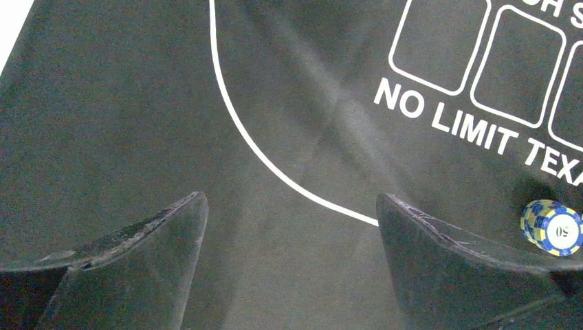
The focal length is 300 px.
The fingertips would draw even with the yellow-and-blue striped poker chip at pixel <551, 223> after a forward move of 3.3 cm.
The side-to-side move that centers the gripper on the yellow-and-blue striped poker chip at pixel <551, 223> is 21.3 cm to the right.
